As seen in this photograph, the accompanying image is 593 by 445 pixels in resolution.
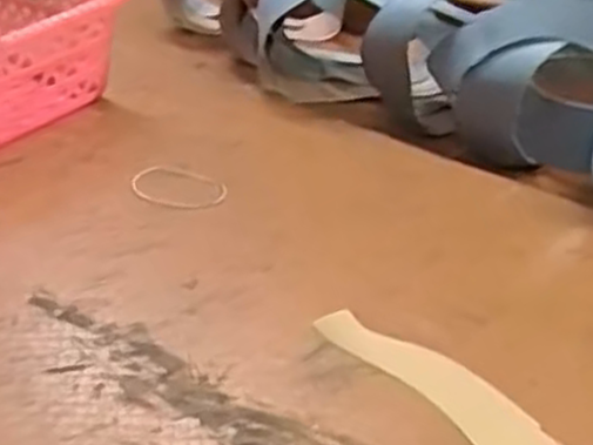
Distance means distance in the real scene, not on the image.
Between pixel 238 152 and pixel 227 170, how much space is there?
37mm

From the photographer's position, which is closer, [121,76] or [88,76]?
[88,76]

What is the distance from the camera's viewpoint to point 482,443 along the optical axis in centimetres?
53.3

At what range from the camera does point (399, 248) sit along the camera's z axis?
686mm

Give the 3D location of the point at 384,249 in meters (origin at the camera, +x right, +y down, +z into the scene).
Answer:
(0.062, 0.020, 0.685)

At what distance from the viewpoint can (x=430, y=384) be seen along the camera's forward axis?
0.575m

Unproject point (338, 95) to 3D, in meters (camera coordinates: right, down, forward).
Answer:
(0.041, -0.132, 0.972)

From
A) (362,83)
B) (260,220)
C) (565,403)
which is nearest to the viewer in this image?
(565,403)

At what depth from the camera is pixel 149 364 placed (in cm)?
58.5

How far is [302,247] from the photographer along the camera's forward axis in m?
0.686

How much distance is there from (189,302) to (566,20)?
37.5 centimetres

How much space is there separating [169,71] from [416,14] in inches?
11.98

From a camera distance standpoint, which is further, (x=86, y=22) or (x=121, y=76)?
(x=121, y=76)

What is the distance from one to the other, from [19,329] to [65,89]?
1.074 feet

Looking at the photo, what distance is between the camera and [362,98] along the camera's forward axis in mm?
959

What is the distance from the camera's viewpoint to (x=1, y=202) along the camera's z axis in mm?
757

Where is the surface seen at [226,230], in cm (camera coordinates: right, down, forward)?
(-5.5, 0.6, 70.8)

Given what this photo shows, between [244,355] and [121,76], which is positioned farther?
[121,76]

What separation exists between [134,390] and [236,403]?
0.066m

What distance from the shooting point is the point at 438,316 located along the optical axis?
2.063 feet

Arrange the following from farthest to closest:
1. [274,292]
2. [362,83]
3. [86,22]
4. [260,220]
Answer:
[362,83]
[86,22]
[260,220]
[274,292]

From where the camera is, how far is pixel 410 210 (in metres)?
0.721

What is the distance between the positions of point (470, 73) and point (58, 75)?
370 millimetres
